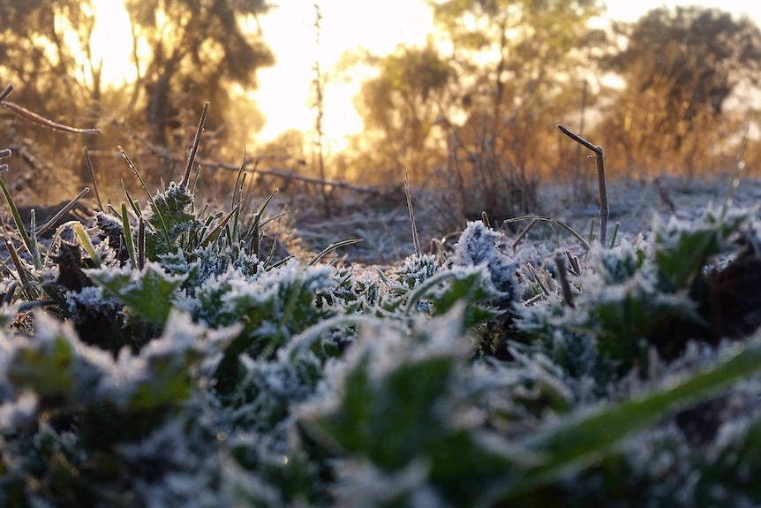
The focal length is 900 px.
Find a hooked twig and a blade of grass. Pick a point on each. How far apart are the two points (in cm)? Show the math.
Hooked twig: pixel (599, 180), depth ≈ 36.2 cm
Blade of grass: pixel (148, 196), depth ≈ 39.1 cm
Offset across the image ≈ 18.8 cm
Depth offset = 39.1 - 36.2 = 2.9 cm
Total distance = √(offset across the image² + depth offset²) = √(18.8² + 2.9²) = 19.0 cm
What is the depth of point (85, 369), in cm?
23.6
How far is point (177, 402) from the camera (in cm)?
24.3
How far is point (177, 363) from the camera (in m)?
0.235
